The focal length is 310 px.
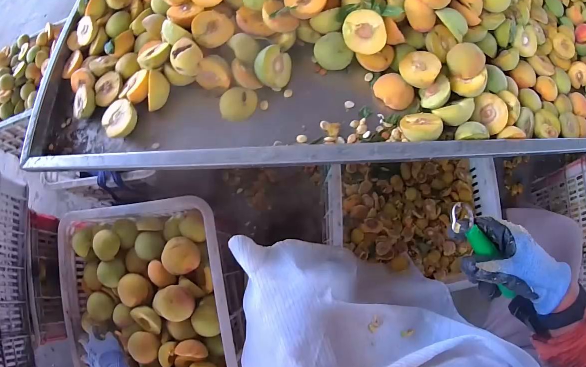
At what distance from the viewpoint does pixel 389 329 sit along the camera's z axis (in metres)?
0.39

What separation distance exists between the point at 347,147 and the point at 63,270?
0.59m

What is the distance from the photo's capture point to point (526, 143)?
36.8 cm

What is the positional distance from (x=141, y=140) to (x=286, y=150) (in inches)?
9.61

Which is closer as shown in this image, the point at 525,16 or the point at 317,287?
the point at 317,287

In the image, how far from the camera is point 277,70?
43.7cm

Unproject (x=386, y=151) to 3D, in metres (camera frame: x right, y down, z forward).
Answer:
(0.120, -0.040, 0.381)

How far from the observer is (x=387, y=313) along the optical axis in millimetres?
394

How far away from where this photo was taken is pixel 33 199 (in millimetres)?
852

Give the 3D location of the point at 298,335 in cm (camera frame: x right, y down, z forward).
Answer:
(0.7, 17.4, 32.1)

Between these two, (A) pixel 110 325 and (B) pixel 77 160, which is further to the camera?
(A) pixel 110 325

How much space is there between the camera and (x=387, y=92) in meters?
0.44

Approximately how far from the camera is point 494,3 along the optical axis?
1.260ft

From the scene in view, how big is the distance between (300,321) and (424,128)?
0.30 m

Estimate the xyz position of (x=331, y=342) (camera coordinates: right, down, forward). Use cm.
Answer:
(4.7, 19.4, 33.8)

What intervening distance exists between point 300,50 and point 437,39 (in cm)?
23.2

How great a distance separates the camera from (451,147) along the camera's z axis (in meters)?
0.38

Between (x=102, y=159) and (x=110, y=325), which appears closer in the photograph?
(x=102, y=159)

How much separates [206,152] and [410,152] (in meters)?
0.27

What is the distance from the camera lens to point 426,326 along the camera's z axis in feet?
1.32

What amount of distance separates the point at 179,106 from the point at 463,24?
477 millimetres
